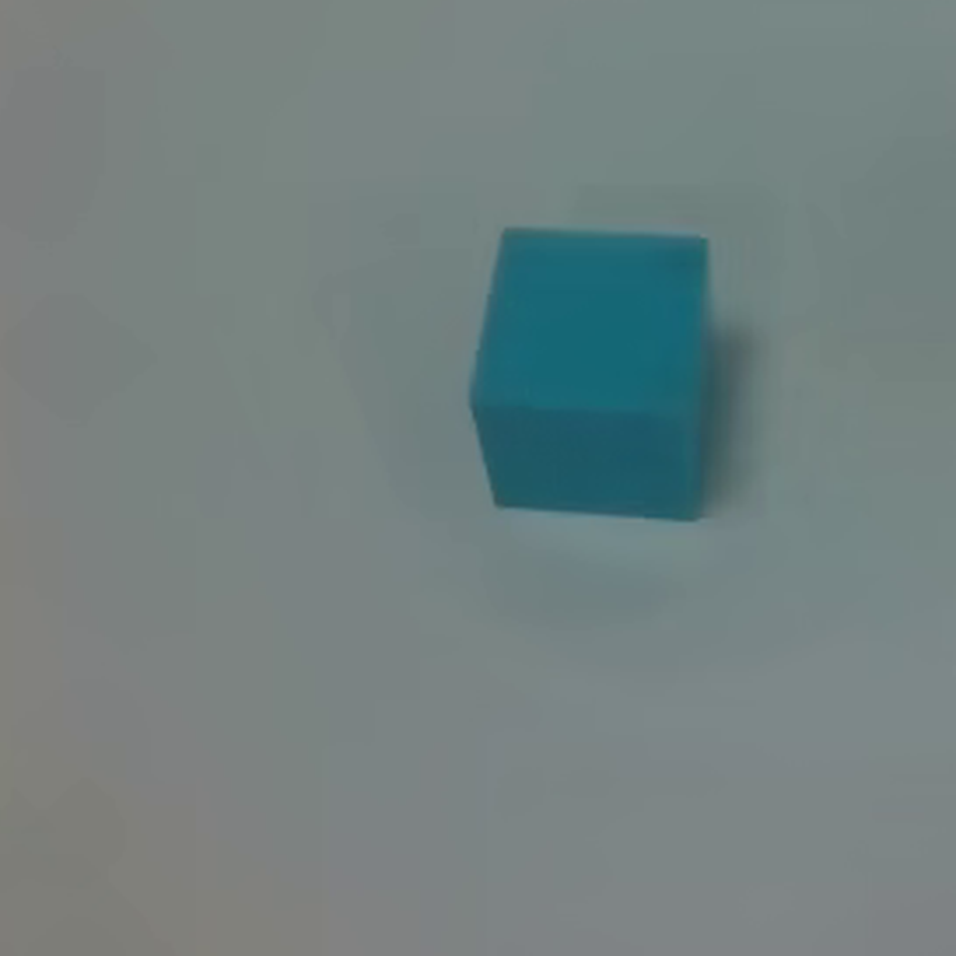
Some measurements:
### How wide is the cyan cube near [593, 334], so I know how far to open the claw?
4.2 cm

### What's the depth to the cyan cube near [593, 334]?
39.0 cm

